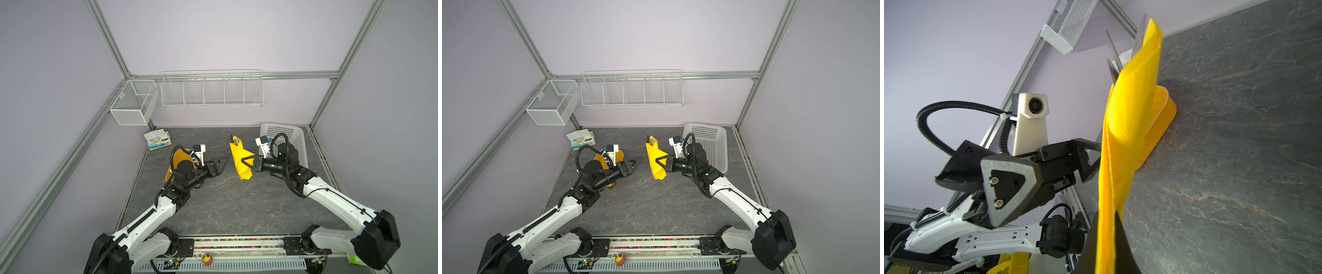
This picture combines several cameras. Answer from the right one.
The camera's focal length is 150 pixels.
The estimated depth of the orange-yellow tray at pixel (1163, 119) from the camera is 395 millimeters.
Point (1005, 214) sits 142 millimeters from the camera.
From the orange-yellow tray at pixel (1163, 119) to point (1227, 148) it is 145 millimeters.
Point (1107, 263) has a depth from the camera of 55 millimeters.
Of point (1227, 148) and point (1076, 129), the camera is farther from point (1076, 129).
